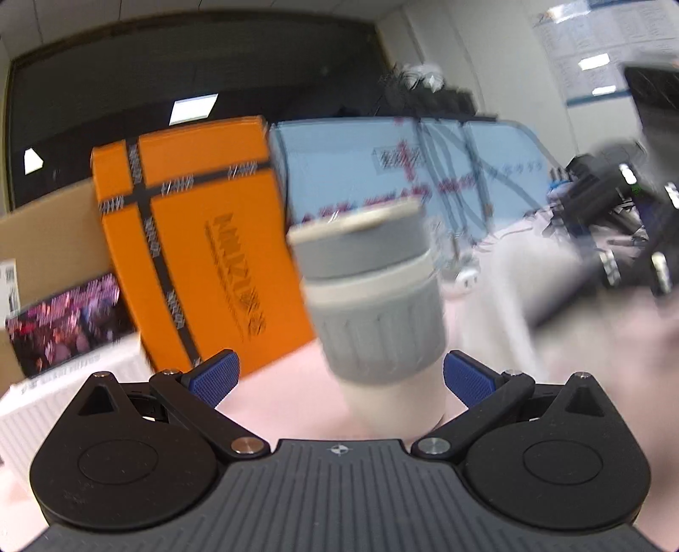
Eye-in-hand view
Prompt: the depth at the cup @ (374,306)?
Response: 16 cm.

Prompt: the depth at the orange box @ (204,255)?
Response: 32 cm.

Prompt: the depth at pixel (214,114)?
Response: 306 cm.

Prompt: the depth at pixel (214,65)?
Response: 246 cm.

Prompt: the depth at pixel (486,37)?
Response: 189 cm.

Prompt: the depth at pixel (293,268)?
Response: 40 cm.

